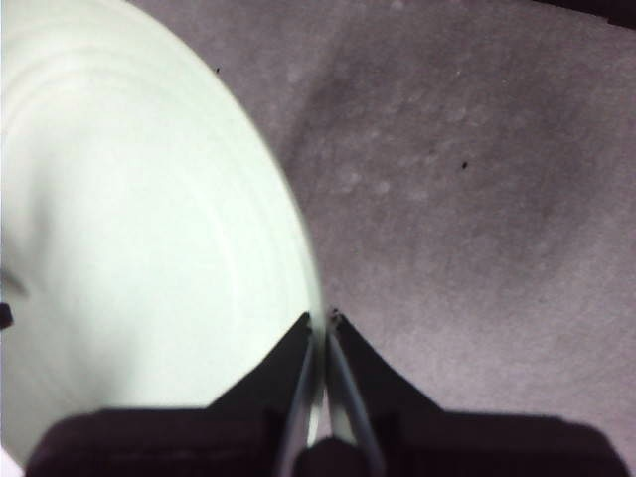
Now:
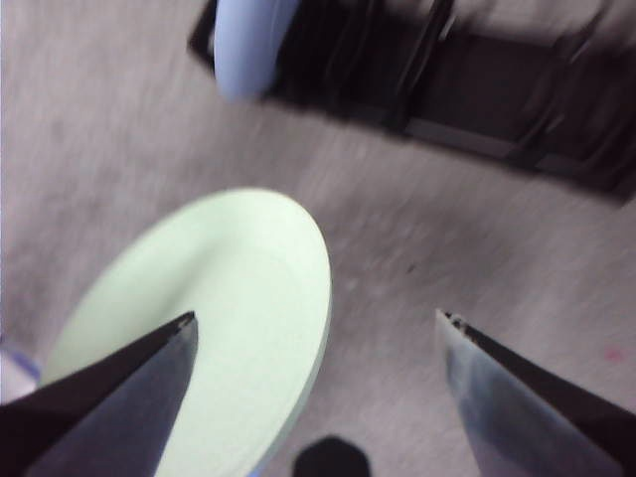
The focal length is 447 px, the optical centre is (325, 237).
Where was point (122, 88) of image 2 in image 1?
out of view
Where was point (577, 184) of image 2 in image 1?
out of view
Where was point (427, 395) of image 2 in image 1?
[477, 325]
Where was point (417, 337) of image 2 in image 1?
[467, 256]
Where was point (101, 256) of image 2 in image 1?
hidden
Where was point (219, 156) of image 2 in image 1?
[206, 19]
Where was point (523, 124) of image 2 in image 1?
out of view
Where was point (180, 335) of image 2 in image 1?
on the gripper
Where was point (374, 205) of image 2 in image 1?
[413, 79]
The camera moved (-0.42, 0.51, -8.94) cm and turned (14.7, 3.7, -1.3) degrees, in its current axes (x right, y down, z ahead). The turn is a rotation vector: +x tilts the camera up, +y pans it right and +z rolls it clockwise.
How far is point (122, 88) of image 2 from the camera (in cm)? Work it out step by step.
Same point in image 1: out of view, so can't triangulate
Depth by eye ≈ 56.8 cm
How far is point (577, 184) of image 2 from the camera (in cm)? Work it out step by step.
Same point in image 1: out of view, so can't triangulate
Depth by eye ≈ 35.1 cm
